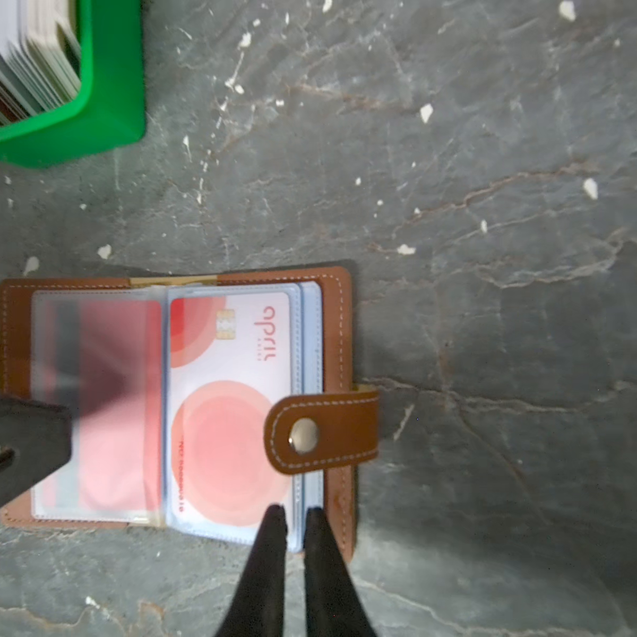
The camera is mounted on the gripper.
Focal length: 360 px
For someone opposite the camera, to bring the white-pink card @ (x=227, y=441) closer to the red-backed card @ (x=116, y=441), should I say move it to your right or left?
Answer:
Right.
If the left side of the image is trimmed away right up to the gripper, is the red-backed card @ (x=116, y=441) removed?
Answer:
Yes.
To make the credit cards @ (x=23, y=60) bump the white-pink card @ (x=227, y=441) by a sideways shove, should the shove go rightward or leftward, as the camera sees it?
Answer:
Rightward.
Which side of the frame should the arm head for if it wants to touch the card holder @ (x=13, y=330): right or left?
Answer:
Left.
